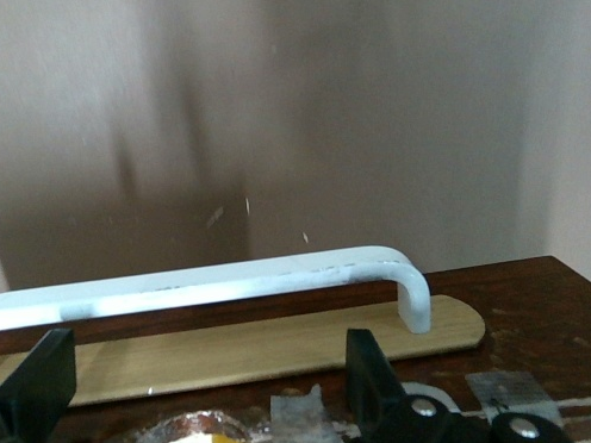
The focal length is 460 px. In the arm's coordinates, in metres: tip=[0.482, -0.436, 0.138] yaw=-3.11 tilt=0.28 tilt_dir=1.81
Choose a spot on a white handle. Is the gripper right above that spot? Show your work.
White handle: at (190, 294)
Spot straight below the gripper: (211, 185)
Error right in the image ≈ -0.008 m
Error up in the image ≈ 0.008 m, after correcting for the viewing angle (in raw pixels, the point is below the landing spot)
Image right, in the arm's axes = (cos(yaw), sin(yaw)) = (cos(-3.11), sin(-3.11)) = (-1.000, -0.032)
Image up, in the arm's axes = (-sin(yaw), cos(yaw)) = (0.032, -1.000)
Move = error right × image right + error up × image up = -0.008 × (-1.000, -0.032) + 0.008 × (0.032, -1.000) = (0.008, -0.008) m
New position = tip + move = (0.482, -0.436) + (0.008, -0.008) = (0.490, -0.444) m
Length of the move = √(0.008² + (-0.008)²) = 0.011 m
Lined up (within 0.02 m)? 0.011 < 0.02, so yes
